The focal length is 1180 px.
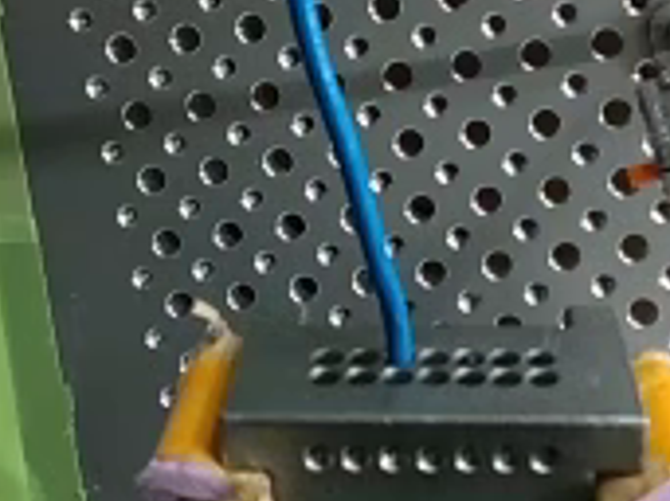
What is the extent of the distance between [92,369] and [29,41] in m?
0.105

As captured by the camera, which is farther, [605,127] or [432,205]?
[432,205]

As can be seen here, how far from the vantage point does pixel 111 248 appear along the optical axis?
0.371m

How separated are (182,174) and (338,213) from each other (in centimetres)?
4.9

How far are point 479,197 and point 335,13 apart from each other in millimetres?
69

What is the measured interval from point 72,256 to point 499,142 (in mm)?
138

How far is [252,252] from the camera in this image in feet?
1.186

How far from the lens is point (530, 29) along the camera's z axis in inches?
12.83

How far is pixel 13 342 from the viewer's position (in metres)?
0.388

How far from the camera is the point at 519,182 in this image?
0.338 meters

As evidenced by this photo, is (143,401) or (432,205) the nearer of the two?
(432,205)

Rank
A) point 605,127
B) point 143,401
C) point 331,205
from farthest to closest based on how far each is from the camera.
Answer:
point 143,401 > point 331,205 > point 605,127

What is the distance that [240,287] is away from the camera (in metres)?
0.370

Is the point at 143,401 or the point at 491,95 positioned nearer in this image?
the point at 491,95

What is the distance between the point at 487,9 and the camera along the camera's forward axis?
327 millimetres

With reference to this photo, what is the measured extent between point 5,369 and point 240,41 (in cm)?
13.5

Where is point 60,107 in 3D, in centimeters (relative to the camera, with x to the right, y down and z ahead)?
(-8.2, -4.3, 36.1)

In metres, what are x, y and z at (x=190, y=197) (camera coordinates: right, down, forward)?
(-0.044, -0.016, 0.361)

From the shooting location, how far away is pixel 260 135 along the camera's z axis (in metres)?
0.350

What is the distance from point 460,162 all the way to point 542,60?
0.038m

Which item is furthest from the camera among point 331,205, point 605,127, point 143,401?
point 143,401

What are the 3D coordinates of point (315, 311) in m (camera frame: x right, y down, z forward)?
(-0.006, 0.019, 0.364)

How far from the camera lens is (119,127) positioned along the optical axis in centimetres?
35.9
